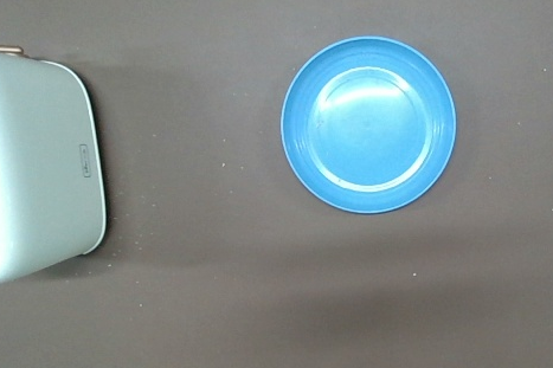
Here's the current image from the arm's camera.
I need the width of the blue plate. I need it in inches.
Approx. 7.8 inches.
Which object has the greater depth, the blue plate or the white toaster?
The blue plate.
